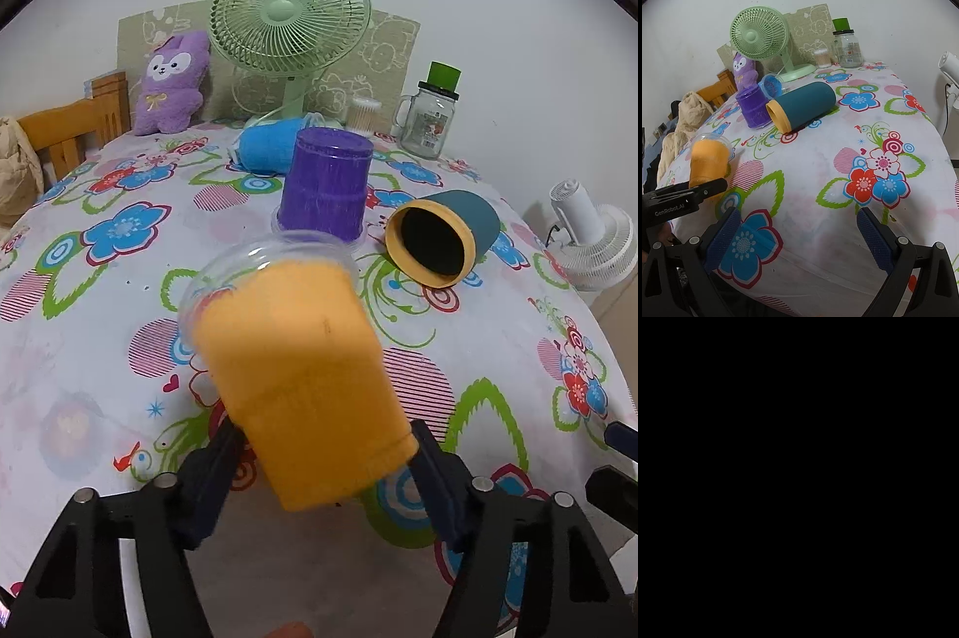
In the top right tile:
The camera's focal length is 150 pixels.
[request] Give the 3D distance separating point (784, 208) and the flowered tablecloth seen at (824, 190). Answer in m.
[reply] Looks like 0.047 m.
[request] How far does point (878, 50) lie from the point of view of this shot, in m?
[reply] Its depth is about 0.439 m.
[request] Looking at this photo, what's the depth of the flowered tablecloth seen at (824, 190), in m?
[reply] 0.156 m or so.
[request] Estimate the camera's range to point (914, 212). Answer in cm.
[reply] 10.4 cm, roughly.
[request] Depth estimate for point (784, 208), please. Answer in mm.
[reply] It's 155 mm away.
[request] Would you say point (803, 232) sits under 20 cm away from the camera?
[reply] Yes.
